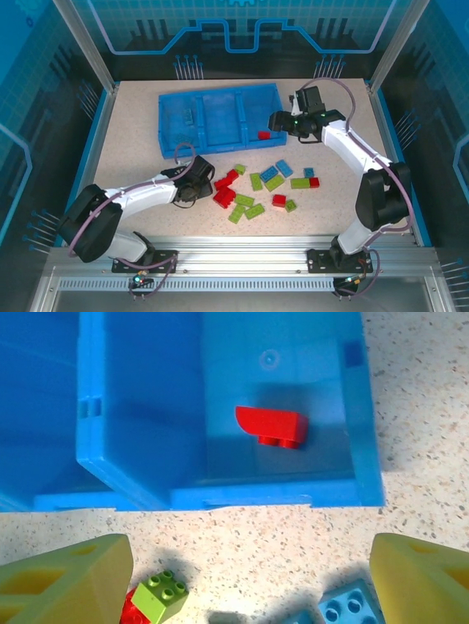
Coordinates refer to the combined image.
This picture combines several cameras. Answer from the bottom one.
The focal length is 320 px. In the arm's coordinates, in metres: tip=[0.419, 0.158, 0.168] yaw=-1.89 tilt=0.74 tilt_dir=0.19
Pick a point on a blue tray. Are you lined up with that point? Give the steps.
Blue tray: pixel (268, 494)
Where the gripper would land, going straight down: (336, 509)
Gap right in the image: about -0.032 m
Gap up in the image: about 0.013 m
Image right, in the arm's axes = (cos(yaw), sin(yaw)) = (cos(-1.89), sin(-1.89)) = (-0.314, -0.949)
Image up, in the arm's axes = (-sin(yaw), cos(yaw)) = (0.949, -0.314)
Move = gap right * image right + gap up * image up = -0.032 * (-0.314, -0.949) + 0.013 * (0.949, -0.314) = (0.022, 0.026) m
Goal = tip + move = (0.419, 0.158) + (0.022, 0.026) = (0.441, 0.184) m
Distance to move = sqrt(0.022^2 + 0.026^2) = 0.034 m
Lined up (within 0.02 m)? 0.034 >= 0.02, so no
